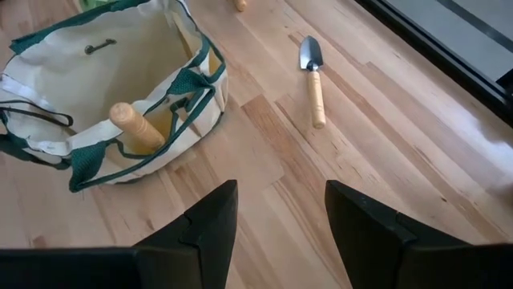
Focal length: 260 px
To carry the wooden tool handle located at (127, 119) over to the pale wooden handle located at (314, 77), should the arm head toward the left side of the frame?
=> No.
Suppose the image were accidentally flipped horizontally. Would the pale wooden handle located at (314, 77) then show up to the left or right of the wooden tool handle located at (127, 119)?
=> Left.
